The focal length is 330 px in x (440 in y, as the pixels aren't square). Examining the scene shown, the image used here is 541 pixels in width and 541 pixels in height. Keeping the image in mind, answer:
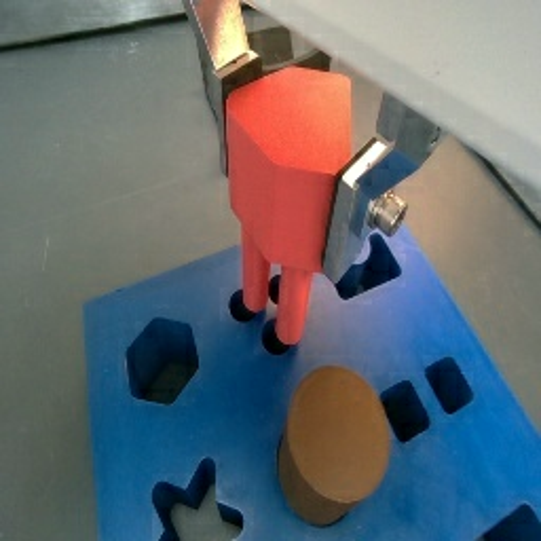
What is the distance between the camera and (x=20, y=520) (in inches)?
7.72

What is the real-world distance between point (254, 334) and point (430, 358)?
0.356 ft

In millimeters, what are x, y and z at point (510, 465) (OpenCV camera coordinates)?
(132, 78, 176)

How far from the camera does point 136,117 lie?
37.6cm

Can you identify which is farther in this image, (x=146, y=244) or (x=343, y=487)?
(x=146, y=244)

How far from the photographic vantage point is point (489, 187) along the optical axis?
353 millimetres

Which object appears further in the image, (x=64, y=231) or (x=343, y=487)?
(x=64, y=231)

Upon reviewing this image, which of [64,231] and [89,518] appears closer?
[89,518]

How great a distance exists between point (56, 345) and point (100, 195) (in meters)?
0.121

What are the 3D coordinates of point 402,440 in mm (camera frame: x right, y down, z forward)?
(87, 80, 207)

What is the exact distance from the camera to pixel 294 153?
0.122 metres

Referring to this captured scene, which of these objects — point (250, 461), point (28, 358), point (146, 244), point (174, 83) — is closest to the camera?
point (250, 461)

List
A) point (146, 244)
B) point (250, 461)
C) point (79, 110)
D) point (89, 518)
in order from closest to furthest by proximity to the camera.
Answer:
1. point (250, 461)
2. point (89, 518)
3. point (146, 244)
4. point (79, 110)

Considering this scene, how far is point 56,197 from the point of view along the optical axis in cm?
31.5

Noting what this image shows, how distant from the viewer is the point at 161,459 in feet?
0.555

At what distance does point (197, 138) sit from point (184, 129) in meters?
0.019

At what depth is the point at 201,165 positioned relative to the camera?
34.5cm

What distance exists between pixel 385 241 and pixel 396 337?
0.059m

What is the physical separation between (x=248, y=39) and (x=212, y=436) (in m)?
0.362

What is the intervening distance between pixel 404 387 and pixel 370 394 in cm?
7.4

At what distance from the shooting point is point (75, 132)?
1.181 ft

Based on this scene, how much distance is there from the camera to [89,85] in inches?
15.78

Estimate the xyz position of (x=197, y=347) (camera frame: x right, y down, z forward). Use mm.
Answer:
(-40, 34, 198)
